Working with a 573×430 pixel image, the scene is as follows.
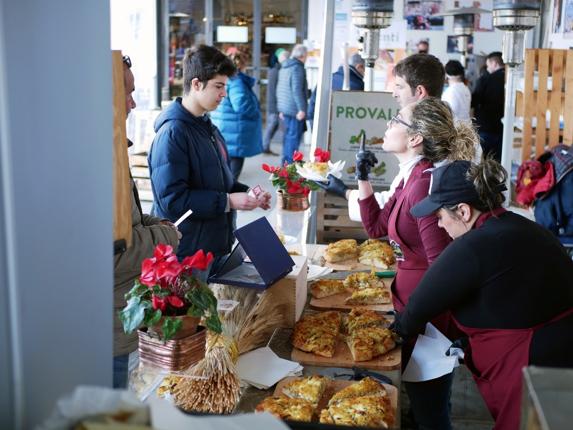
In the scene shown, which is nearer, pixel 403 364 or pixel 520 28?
pixel 403 364

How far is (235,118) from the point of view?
24.3 feet

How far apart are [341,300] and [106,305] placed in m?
1.68

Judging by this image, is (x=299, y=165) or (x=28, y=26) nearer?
(x=28, y=26)

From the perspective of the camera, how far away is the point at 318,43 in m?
11.7

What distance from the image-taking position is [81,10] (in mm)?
919

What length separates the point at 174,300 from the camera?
1.39 m

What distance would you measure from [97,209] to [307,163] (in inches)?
103

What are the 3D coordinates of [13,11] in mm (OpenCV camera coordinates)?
(-377, -280, 807)

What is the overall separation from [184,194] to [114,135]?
5.84 feet

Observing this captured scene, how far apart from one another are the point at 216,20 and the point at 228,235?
1027cm

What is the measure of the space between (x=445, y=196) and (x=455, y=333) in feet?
2.29

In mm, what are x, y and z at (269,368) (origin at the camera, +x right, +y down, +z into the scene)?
(-55, 511, 1945)

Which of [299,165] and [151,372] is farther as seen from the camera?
[299,165]

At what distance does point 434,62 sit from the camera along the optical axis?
10.2 feet

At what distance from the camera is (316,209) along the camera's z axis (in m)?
4.55

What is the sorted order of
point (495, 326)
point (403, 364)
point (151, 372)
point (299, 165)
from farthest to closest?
point (299, 165), point (403, 364), point (495, 326), point (151, 372)

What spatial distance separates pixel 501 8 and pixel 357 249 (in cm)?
230

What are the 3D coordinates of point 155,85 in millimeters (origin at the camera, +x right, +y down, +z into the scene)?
(-1936, -1912, 8633)

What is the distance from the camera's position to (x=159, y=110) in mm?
8156

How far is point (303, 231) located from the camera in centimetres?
379

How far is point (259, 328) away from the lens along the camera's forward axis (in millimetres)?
2096

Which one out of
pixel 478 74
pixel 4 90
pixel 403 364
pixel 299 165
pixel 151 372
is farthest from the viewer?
pixel 478 74
